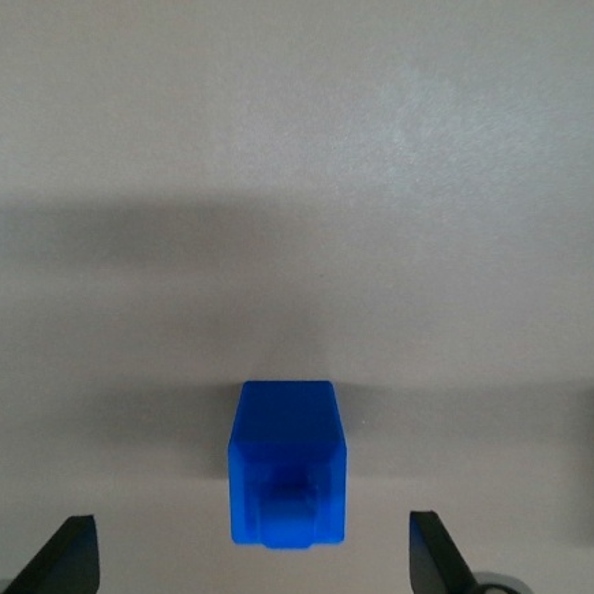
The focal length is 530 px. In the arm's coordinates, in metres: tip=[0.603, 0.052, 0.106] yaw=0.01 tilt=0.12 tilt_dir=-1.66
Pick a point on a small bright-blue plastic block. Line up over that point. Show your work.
Small bright-blue plastic block: at (287, 449)
Where the gripper would land: (269, 427)
Error right in the image ≈ 0.007 m
Error up in the image ≈ -0.004 m
Image right, in the arm's axes = (cos(yaw), sin(yaw)) = (cos(0.01), sin(0.01)) = (1.000, 0.010)
Image up, in the arm's axes = (-sin(yaw), cos(yaw)) = (-0.010, 1.000)
Move = error right × image right + error up × image up = 0.007 × (1.000, 0.010) + (-0.004) × (-0.010, 1.000) = (0.007, -0.004) m
Target = tip + move = (0.603, 0.052) + (0.007, -0.004) = (0.610, 0.048) m
Length of the move = √(0.007² + (-0.004)²) = 0.008 m
Lined up already (within 0.02 m)? 0.008 < 0.02, so yes
